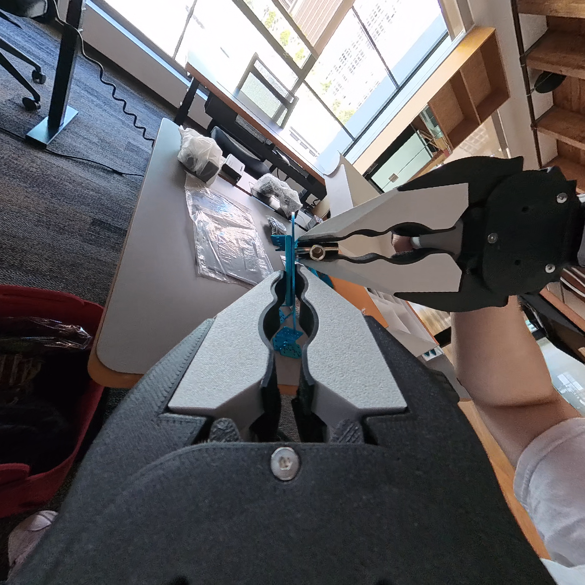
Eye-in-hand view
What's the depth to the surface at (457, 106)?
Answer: 3.445 m
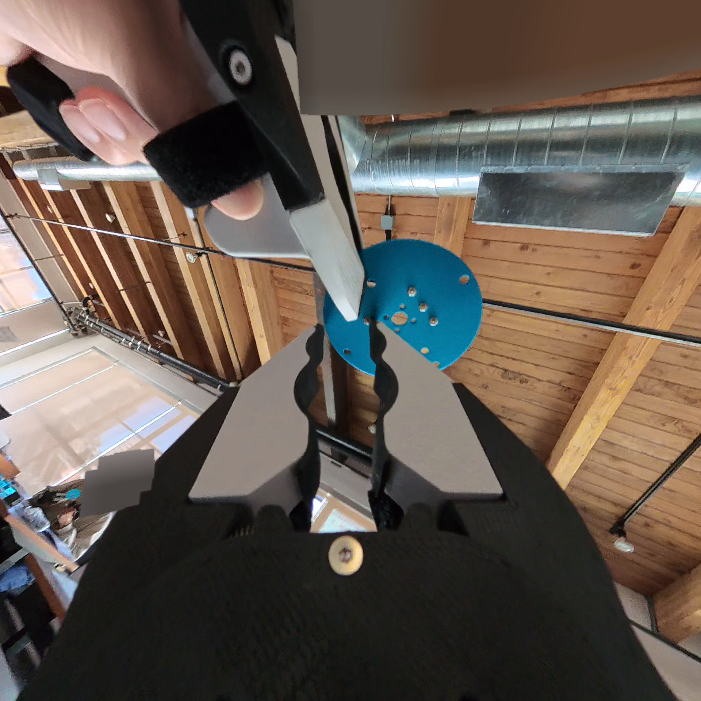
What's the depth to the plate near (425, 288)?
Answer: 0.140 m
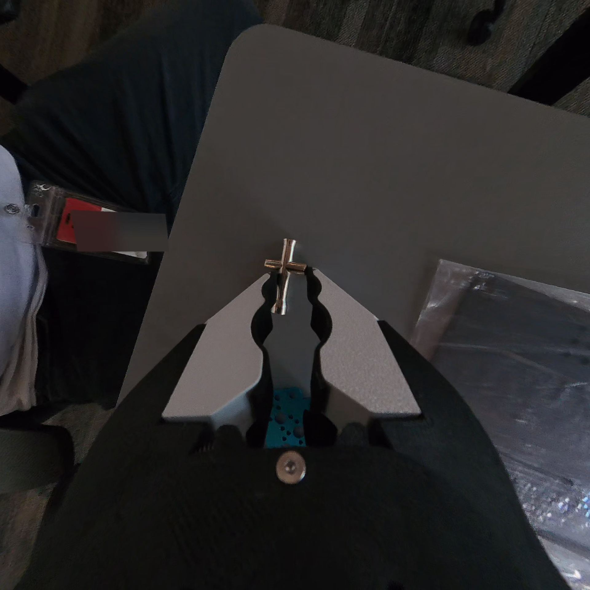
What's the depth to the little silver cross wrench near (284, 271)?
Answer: 0.149 m
